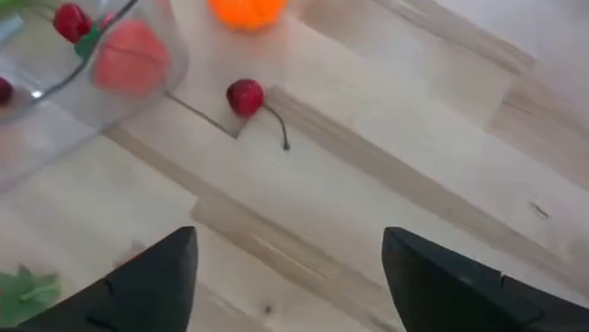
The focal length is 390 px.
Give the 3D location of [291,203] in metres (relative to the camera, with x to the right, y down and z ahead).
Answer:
(-0.002, 0.023, 0.245)

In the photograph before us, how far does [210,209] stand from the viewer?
243 mm

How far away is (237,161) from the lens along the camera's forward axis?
0.25m

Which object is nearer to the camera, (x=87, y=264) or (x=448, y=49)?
(x=87, y=264)

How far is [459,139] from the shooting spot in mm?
252

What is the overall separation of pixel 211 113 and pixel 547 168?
0.698 feet

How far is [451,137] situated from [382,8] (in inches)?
3.71

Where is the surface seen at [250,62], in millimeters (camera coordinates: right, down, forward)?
(-29, -67, 255)

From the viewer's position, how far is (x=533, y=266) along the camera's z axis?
243mm

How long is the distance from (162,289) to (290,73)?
0.661ft

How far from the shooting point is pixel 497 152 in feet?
0.82

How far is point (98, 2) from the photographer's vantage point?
258 mm

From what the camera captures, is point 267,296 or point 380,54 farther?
point 380,54

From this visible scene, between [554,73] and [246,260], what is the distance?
0.23 metres

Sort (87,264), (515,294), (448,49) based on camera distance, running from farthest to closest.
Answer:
1. (448,49)
2. (87,264)
3. (515,294)

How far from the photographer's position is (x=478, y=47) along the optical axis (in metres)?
0.26

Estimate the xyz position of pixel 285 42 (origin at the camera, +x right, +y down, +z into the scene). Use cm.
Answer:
(-0.6, -8.0, 25.7)

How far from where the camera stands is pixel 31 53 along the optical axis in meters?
0.25

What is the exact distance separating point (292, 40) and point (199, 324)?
190 millimetres

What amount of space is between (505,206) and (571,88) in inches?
3.41

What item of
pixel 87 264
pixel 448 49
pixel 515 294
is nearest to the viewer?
pixel 515 294

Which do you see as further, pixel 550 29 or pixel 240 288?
pixel 550 29

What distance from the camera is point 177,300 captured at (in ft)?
0.27
